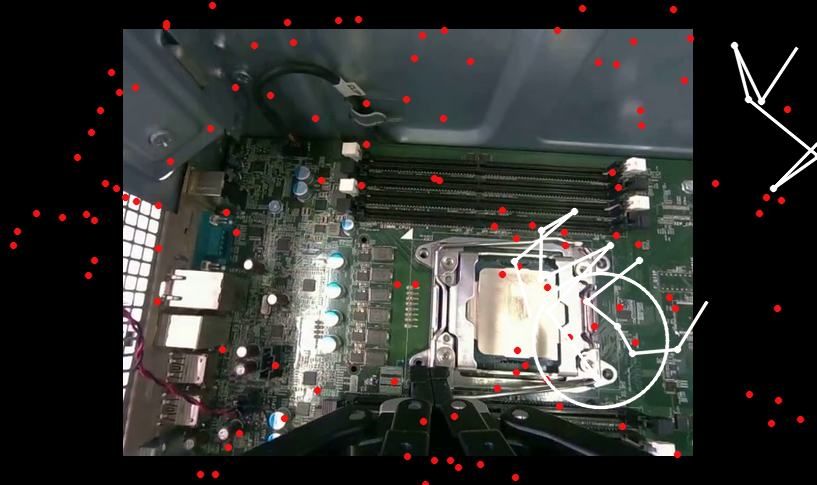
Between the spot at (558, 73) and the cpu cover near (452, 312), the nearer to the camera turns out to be the spot at (558, 73).
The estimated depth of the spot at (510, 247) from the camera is 7.3 in.
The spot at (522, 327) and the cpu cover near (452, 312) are 1.4 in apart.
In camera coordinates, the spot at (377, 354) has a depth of 6.8 in.
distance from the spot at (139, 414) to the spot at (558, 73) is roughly 8.7 in
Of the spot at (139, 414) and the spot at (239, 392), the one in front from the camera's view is the spot at (139, 414).
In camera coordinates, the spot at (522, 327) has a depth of 6.8 in.
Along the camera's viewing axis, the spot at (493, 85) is 6.0 in out.
